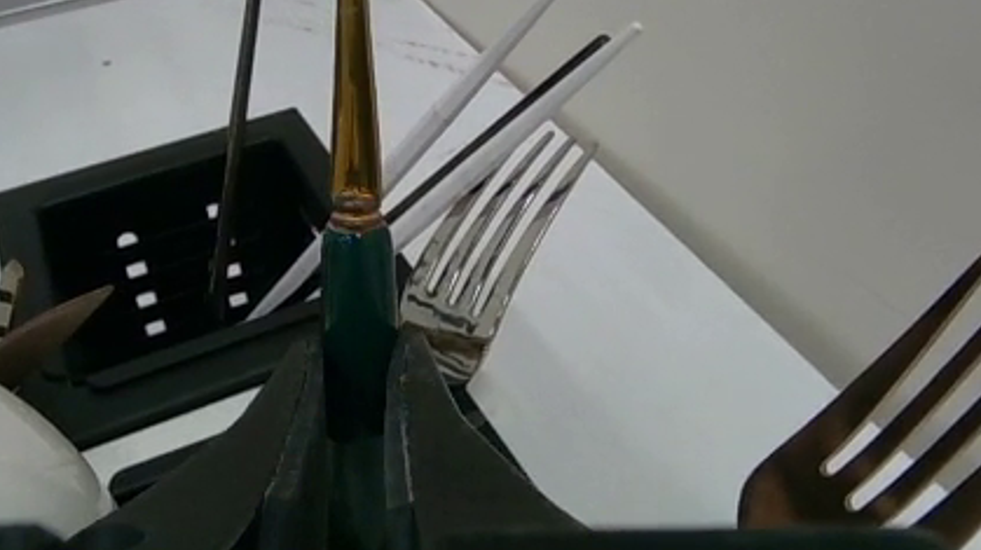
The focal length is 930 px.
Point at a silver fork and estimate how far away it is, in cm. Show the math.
Position in the image: (455, 300)
Edges: (442, 220), (525, 264)
Span in the image = √((525 - 442)² + (264 - 220)²) = 94 px
Physical span ≈ 2.0 cm
Distance = focal length × physical span / span in the image = 930 × 2.0 / 94 = 19.8 cm
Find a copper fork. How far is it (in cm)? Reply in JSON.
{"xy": [794, 487], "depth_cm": 13.7}
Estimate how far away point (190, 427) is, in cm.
20.1
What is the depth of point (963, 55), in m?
0.272
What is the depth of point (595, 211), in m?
0.451
